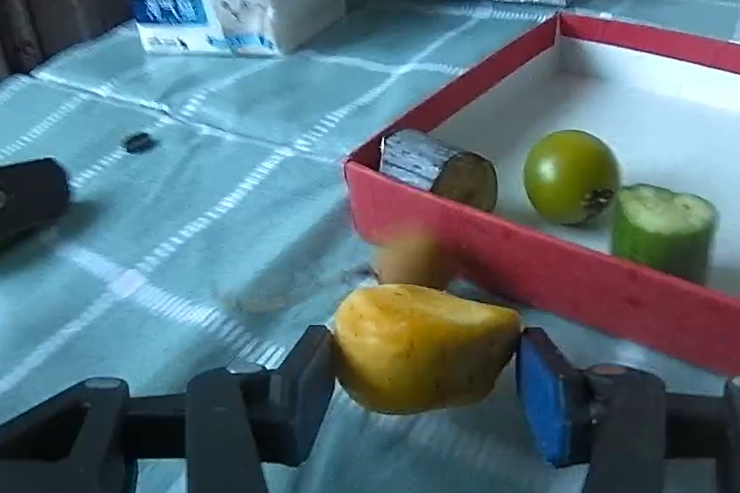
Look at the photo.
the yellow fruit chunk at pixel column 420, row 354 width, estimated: 4 centimeters
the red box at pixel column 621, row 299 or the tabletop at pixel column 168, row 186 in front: the red box
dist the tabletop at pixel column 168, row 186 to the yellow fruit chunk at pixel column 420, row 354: 20 centimeters
